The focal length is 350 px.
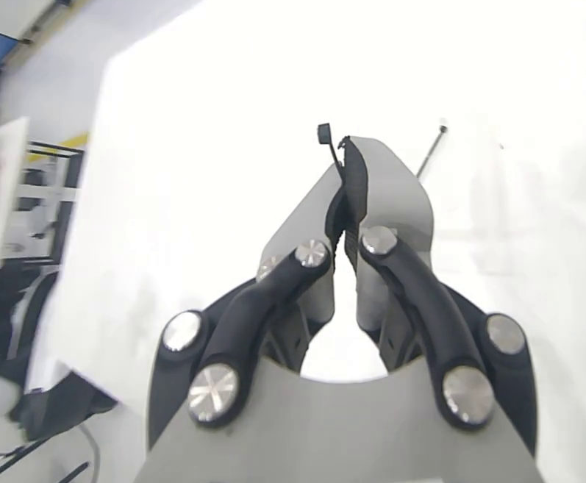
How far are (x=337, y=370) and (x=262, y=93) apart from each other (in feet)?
1.005

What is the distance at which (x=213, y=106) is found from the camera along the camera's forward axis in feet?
1.497

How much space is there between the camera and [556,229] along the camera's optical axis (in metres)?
0.183

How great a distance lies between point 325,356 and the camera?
31.2 cm

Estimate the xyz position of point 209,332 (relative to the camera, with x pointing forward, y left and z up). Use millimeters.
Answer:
(81, 16, -18)

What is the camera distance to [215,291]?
43.2cm

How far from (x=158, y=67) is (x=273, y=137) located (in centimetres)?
36.1

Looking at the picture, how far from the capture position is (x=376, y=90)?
273 millimetres

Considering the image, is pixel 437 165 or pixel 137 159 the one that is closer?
pixel 437 165

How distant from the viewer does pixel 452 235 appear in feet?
0.752

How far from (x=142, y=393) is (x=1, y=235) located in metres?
1.417

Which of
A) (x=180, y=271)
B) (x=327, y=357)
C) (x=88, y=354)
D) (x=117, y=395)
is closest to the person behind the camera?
(x=327, y=357)

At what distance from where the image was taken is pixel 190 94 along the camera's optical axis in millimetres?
500

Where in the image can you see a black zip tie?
[326, 140]

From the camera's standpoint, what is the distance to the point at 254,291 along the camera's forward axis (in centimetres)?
8.0

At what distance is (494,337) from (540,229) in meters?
0.169

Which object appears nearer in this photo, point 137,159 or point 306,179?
point 306,179

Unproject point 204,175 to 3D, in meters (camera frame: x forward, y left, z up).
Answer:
(0.462, 0.112, 0.094)
